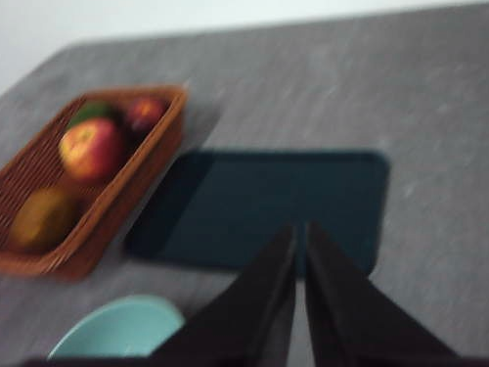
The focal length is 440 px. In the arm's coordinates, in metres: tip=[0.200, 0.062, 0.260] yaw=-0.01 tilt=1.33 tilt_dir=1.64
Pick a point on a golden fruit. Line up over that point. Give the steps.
Golden fruit: at (42, 218)
Where the gripper would land: below the picture
Error right in the picture ~ -0.329 m
Error up in the picture ~ 0.240 m
Picture right, in the arm's axes = (cos(yaw), sin(yaw)) = (cos(-0.01), sin(-0.01)) = (1.000, -0.010)
Picture up, in the arm's axes = (-sin(yaw), cos(yaw)) = (0.010, 1.000)
Move = error right * picture right + error up * picture up = -0.329 * (1.000, -0.010) + 0.240 * (0.010, 1.000) = (-0.327, 0.243) m
Goal = tip + move = (0.200, 0.062) + (-0.327, 0.243) = (-0.127, 0.305) m
Length of the move = sqrt((-0.327)**2 + 0.243**2) = 0.407 m
Lined up before the move (within 0.02 m)? 0.407 >= 0.02, so no
